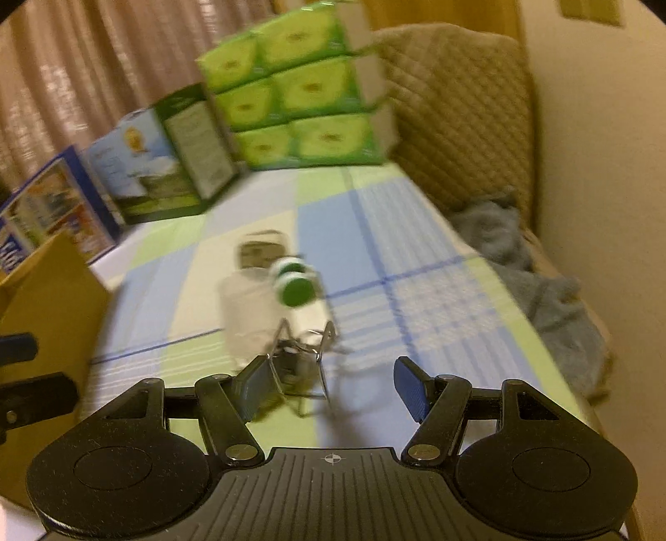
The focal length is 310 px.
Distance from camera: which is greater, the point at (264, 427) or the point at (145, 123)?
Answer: The point at (145, 123), I'd say.
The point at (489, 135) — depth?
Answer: Depth: 55.5 centimeters.
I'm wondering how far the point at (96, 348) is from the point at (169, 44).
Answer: Roughly 135.5 centimeters.
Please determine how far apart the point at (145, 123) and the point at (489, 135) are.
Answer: The distance is about 65.4 centimeters.
